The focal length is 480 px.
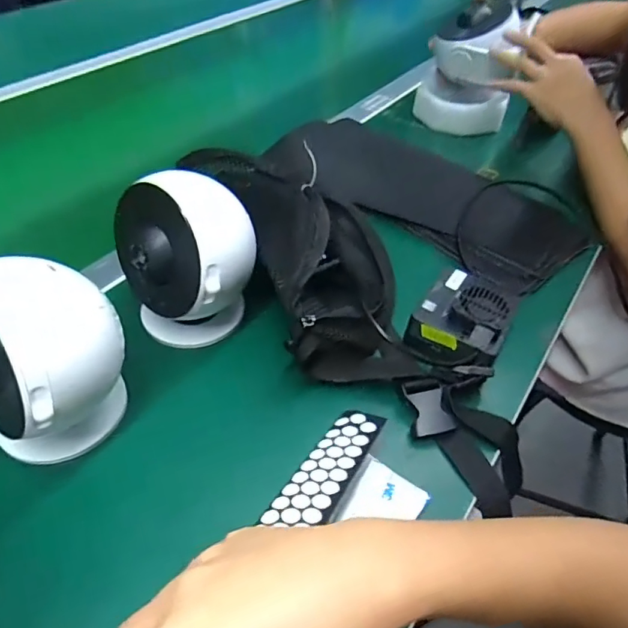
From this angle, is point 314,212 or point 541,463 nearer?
point 314,212

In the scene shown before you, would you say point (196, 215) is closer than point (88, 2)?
Yes

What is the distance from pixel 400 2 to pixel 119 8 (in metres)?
1.41

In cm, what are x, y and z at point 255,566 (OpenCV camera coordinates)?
(-2.2, 9.6, 17.8)

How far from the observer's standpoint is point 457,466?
0.33 m

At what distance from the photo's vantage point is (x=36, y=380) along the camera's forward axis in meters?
0.25

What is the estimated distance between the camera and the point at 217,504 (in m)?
0.35

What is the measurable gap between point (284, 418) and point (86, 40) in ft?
3.85

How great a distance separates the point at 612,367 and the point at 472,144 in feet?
1.16

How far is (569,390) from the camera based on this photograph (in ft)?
2.19

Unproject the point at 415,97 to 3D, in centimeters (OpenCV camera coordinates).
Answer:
(14.3, -30.5, 69.2)

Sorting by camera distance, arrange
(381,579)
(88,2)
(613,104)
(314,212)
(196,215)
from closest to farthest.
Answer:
1. (381,579)
2. (196,215)
3. (314,212)
4. (613,104)
5. (88,2)

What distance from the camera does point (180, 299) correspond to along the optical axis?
0.35 meters

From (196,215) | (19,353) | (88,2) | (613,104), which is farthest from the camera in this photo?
(88,2)

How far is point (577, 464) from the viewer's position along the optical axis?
1.17 metres

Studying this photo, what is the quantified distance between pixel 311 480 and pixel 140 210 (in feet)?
0.72

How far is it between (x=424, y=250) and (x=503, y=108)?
1.086ft

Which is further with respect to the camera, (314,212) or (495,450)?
(314,212)

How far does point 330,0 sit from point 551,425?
1.21 metres

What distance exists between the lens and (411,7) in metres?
2.14

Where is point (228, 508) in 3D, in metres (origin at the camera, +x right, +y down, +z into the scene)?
(-0.063, 0.144, 0.347)

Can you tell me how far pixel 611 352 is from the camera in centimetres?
59.6

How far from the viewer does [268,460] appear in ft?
1.20
